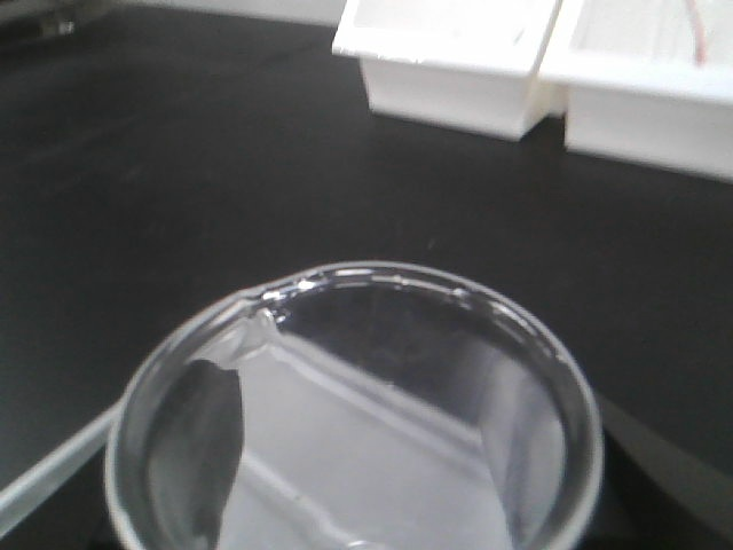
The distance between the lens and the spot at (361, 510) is 18 centimeters.
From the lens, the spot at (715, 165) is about 33 centimeters away.
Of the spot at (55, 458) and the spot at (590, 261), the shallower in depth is the spot at (55, 458).
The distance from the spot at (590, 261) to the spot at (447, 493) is 16 centimeters.
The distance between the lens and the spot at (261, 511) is 18 centimeters.
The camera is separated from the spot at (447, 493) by 18 centimeters.
